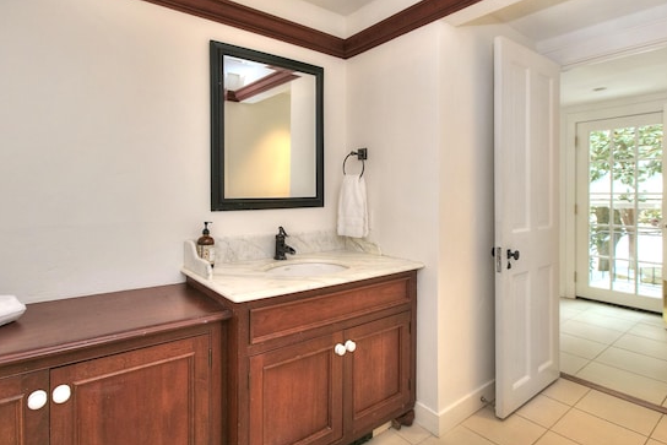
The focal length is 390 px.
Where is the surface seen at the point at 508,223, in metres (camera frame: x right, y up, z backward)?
(0.95, -0.01, -2.19)

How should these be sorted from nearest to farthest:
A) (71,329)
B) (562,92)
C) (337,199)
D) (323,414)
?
1. (71,329)
2. (323,414)
3. (337,199)
4. (562,92)

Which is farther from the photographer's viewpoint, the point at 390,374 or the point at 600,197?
the point at 600,197

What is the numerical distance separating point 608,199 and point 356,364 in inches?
154

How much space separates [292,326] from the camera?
1.59m

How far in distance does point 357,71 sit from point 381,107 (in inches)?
13.9

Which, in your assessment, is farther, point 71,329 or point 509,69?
point 509,69

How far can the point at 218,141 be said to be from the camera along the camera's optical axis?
1.97 metres

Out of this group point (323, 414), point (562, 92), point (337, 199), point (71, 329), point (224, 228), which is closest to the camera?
point (71, 329)

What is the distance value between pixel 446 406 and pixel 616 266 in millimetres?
3383

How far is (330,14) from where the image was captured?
2.43 m

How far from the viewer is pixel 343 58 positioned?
253 centimetres

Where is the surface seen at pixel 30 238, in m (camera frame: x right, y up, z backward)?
(-1.22, -0.06, -1.50)

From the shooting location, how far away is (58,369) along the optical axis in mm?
1128

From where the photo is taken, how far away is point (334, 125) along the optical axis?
8.21ft

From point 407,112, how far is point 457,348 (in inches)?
51.7

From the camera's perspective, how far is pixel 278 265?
205 cm

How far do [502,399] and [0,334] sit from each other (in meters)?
2.29

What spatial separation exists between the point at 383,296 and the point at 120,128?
4.74ft

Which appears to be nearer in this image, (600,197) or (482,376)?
(482,376)

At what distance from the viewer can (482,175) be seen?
2.29 m

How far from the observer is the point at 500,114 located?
2.13m

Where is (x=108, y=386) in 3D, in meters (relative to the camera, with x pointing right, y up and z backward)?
(-0.73, -0.53, -1.22)
